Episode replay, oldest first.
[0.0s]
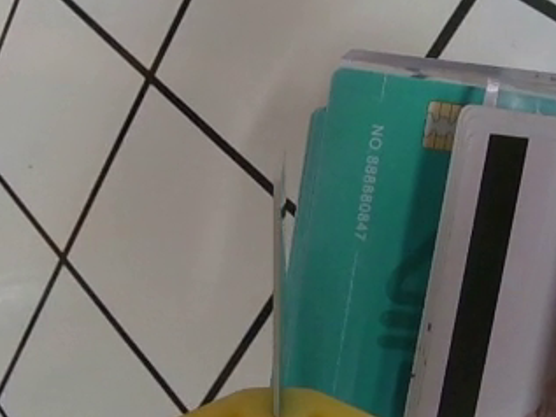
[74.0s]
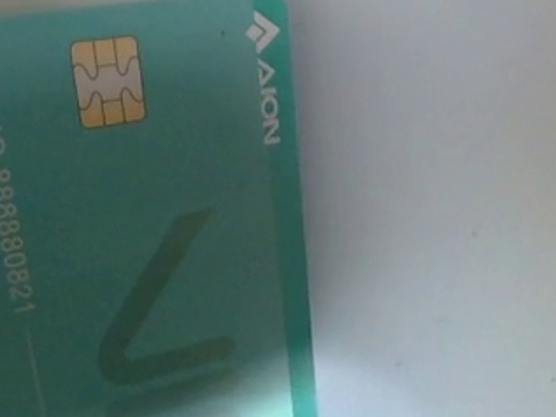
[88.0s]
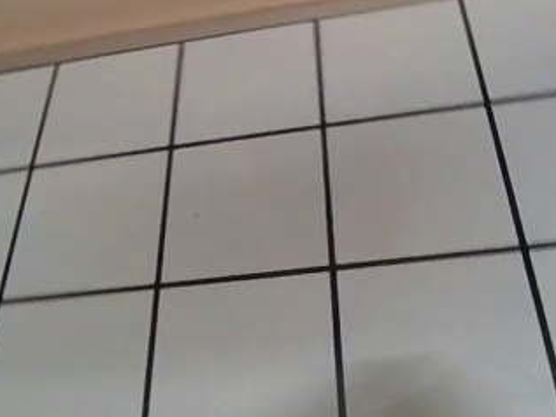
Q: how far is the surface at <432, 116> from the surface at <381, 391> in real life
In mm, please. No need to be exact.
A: 171mm
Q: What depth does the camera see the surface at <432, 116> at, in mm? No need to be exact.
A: 418mm
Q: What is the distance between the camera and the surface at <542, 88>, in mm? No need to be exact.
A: 412mm
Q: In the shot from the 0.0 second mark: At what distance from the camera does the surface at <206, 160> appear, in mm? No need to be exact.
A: 267mm
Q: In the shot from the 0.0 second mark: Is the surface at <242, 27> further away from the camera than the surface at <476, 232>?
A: yes
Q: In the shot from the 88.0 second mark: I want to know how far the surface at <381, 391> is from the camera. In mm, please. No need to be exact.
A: 335mm
